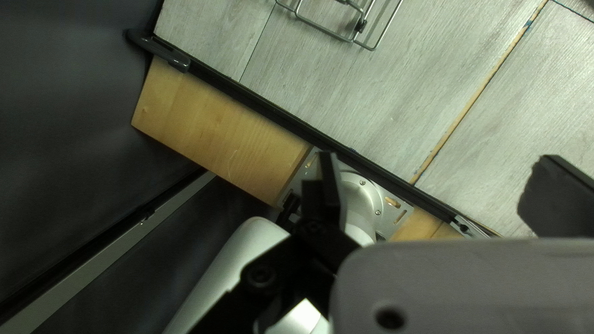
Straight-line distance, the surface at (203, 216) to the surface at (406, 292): 77.1 cm.
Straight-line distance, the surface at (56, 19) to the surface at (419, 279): 46.7 cm.
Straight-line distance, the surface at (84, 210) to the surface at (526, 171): 67.8 cm.
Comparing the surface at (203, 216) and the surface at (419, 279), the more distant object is the surface at (203, 216).
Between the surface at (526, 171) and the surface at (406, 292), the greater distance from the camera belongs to the surface at (526, 171).
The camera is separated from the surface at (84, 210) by 53.8 cm.
